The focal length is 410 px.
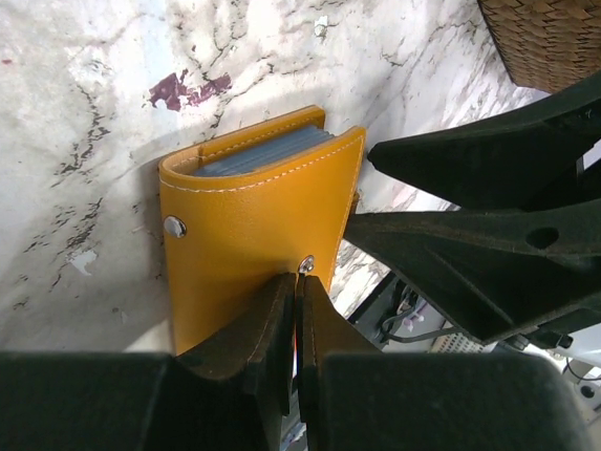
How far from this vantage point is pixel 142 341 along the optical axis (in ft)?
0.439

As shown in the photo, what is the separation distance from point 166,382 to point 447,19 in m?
0.236

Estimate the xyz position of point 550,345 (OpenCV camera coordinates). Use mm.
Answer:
(233, 112, 371)

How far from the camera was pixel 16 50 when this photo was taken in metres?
0.073

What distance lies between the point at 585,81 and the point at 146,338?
0.628ft

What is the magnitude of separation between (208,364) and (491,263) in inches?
4.83

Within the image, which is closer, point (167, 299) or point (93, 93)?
point (93, 93)

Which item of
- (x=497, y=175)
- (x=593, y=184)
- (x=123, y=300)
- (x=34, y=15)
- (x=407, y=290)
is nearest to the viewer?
(x=34, y=15)

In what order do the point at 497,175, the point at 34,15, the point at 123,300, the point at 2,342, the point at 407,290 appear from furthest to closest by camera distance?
the point at 407,290 > the point at 497,175 > the point at 123,300 > the point at 2,342 > the point at 34,15

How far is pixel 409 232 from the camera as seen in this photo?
6.28 inches

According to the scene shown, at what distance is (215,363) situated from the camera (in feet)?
0.234

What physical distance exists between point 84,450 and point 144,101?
8.4 cm

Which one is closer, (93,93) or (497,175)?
(93,93)

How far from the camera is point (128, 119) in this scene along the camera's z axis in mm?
96

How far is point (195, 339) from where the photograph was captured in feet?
0.449

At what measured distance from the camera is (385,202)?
265 mm

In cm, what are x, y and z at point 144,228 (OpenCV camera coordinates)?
(-4.3, 0.1, 11.4)

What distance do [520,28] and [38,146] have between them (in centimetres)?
27.4

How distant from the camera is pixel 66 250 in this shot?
0.098m

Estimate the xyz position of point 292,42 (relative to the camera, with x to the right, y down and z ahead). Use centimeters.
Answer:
(-0.3, -5.7, 12.9)

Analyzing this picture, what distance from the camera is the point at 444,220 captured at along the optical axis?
0.152 m

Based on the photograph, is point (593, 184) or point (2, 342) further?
point (593, 184)

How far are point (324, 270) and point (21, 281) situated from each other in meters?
0.107
